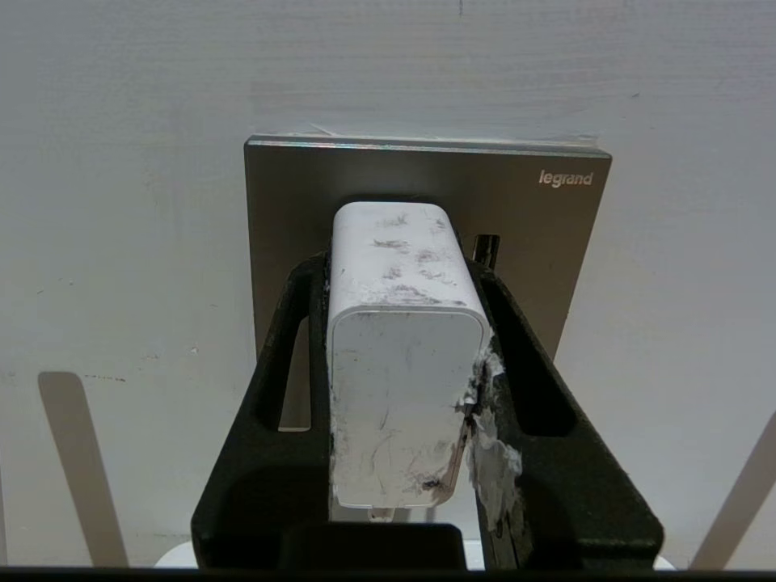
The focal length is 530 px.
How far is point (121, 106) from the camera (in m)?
0.12
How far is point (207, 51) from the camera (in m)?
0.11
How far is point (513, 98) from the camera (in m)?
0.12
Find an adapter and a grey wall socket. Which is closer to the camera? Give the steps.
Adapter: pixel (406, 323), depth ≈ 8.4 cm
Grey wall socket: pixel (428, 182), depth ≈ 11.7 cm
Comparison: 8.4 < 11.7
Closer: adapter
